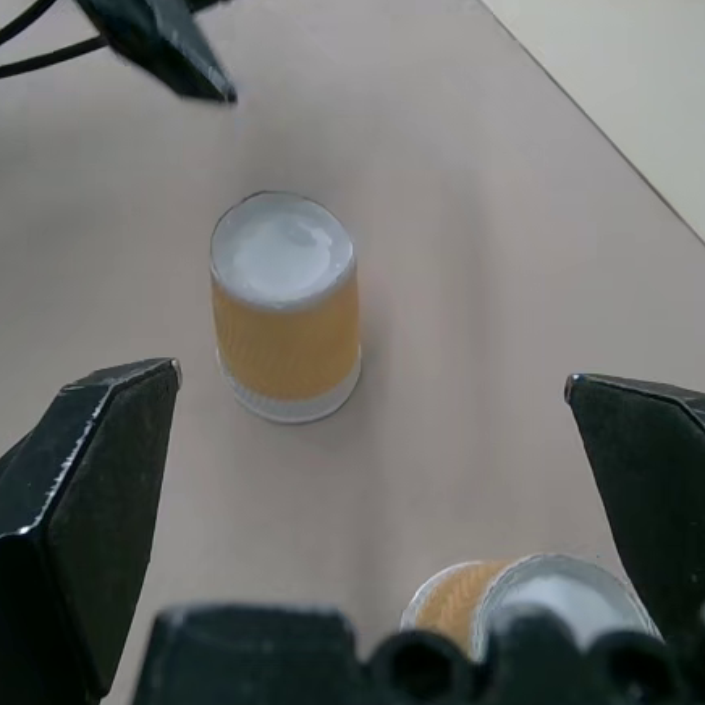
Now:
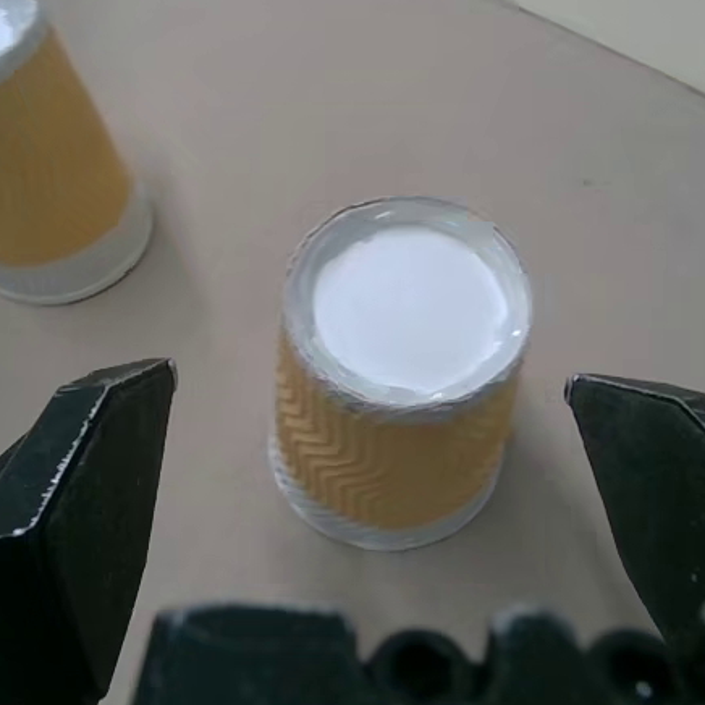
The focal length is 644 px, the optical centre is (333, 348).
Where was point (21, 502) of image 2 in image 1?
on the gripper
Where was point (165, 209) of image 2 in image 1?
[395, 376]
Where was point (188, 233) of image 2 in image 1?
[407, 406]
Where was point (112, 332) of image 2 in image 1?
[329, 475]
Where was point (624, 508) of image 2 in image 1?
on the gripper
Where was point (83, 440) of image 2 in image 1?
on the gripper
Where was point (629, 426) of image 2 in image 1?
on the gripper
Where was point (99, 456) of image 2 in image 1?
on the gripper
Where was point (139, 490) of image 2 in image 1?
on the gripper
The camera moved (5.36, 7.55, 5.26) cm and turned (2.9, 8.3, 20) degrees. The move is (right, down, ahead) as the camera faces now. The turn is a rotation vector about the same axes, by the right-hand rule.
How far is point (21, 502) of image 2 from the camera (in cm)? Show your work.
In image 1: it moves with the camera, so can't triangulate
Depth by eye ≈ 6.0 cm
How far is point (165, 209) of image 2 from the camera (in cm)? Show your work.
In image 1: (395, 376)
Lens distortion: small
Corrected for the turn = (395, 376) rotated by (-2.9, -8.3, -20) degrees = (315, 401)
Shift in y = 401 - 209 = 192 px
Pixels from centre = 401 - 348 = 53 px
Depth = (focal length × move down - pixels from centre × move ahead) / shift = (644 × 7.55 - 53 × 5.26) / 192 = (4862.2 - 278.78) / 192 = 4583.42 / 192 = 23.9 cm
